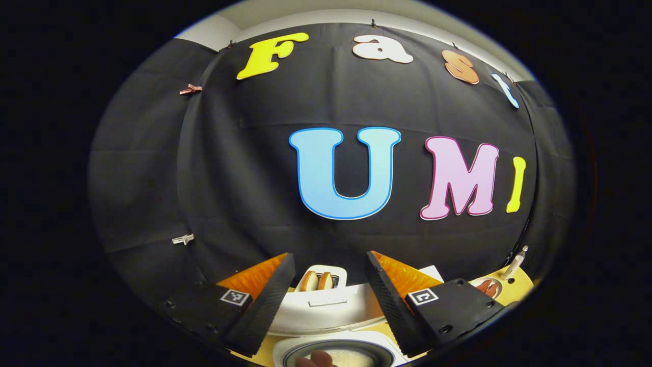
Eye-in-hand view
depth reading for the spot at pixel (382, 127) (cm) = 45.0
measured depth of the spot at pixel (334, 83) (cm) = 44.8
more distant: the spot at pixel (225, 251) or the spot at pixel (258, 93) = spot at pixel (225, 251)
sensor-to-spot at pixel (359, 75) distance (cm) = 43.3
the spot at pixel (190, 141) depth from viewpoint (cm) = 50.4
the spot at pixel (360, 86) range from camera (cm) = 44.0
